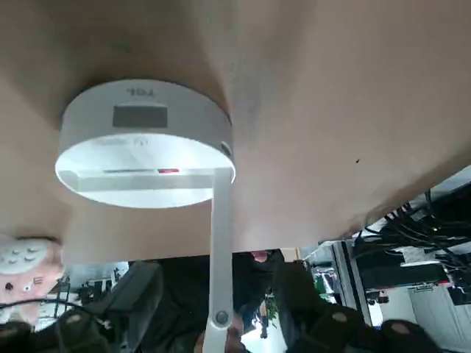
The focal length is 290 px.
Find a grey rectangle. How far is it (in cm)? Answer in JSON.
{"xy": [126, 115], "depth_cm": 15.0}
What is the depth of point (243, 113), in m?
0.198
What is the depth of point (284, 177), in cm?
30.5
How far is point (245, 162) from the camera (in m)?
0.266
